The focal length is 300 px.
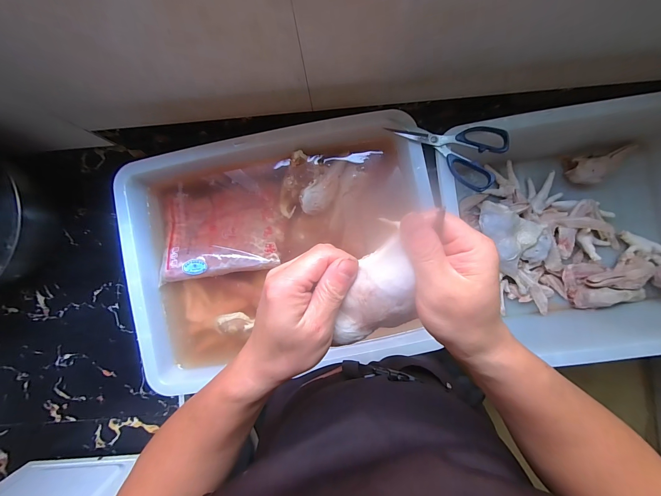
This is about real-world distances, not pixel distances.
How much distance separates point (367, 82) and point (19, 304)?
0.792 metres

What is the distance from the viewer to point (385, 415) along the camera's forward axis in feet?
0.973

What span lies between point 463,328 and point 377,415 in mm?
146

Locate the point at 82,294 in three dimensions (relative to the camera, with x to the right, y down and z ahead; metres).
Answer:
(-0.505, 0.095, 0.612)

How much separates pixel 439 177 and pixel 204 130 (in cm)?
43.7

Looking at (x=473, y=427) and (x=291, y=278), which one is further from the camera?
(x=473, y=427)

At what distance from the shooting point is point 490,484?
8.37 inches

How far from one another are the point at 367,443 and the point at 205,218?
1.429 feet

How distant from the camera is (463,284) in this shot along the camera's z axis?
20.5cm

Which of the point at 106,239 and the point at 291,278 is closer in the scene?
the point at 291,278

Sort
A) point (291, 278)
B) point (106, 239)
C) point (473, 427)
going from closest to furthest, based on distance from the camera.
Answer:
point (291, 278) → point (473, 427) → point (106, 239)

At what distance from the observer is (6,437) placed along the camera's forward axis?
588 mm

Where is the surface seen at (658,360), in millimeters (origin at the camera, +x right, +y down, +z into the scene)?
(1322, 455, 1210)

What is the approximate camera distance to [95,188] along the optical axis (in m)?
0.591

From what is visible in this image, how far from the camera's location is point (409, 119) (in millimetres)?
470

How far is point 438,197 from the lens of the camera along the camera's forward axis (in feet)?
1.562

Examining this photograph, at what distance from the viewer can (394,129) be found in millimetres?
467

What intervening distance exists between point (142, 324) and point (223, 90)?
0.383 meters

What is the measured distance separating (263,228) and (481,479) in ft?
1.450

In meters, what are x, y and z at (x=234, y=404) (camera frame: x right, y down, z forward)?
(-0.078, 0.127, 0.243)

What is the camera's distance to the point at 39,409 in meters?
0.599

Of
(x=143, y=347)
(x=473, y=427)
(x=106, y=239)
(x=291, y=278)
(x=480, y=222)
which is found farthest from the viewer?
(x=106, y=239)

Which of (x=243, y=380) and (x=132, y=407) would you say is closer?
(x=243, y=380)
